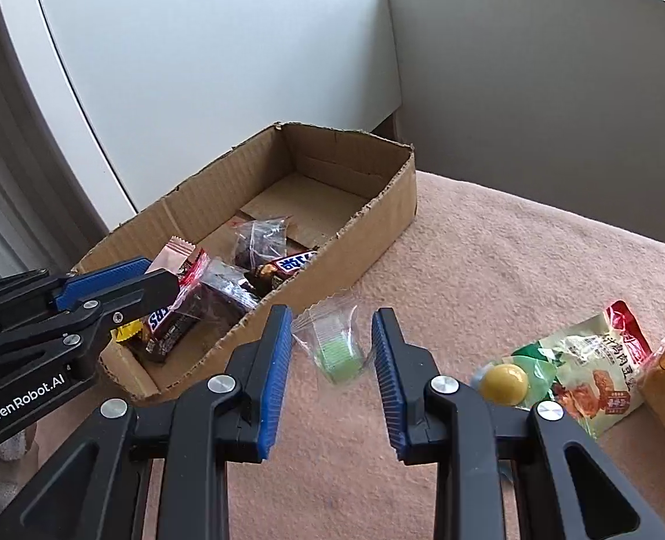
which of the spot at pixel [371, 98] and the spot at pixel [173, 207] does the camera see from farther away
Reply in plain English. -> Ranking the spot at pixel [371, 98] and the spot at pixel [173, 207] by depth, the farther comes out as the spot at pixel [371, 98].
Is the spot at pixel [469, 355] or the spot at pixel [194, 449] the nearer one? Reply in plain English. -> Depth-wise, of the spot at pixel [469, 355] and the spot at pixel [194, 449], the nearer is the spot at pixel [194, 449].
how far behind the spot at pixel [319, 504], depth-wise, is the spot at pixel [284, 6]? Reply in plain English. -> The extra depth of the spot at pixel [284, 6] over the spot at pixel [319, 504] is 9.1 in.
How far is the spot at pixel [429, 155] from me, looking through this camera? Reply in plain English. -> In camera coordinates, the spot at pixel [429, 155] has a depth of 31.2 in.
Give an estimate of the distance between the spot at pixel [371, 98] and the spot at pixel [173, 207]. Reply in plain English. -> Straight-line distance, the spot at pixel [371, 98] to the spot at pixel [173, 207]: 19.6 in.
